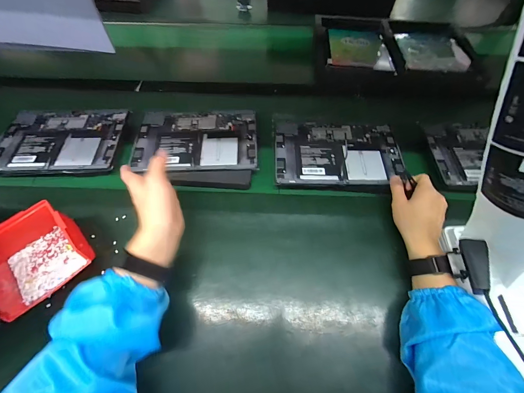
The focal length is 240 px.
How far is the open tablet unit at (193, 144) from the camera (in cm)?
50.5
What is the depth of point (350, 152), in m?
0.479
